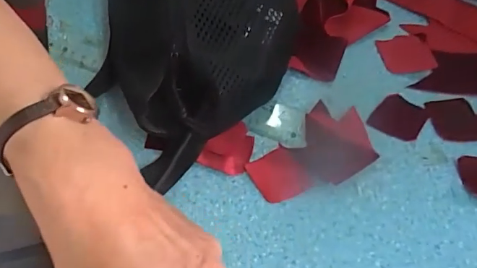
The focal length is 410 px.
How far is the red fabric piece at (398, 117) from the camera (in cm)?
30.5
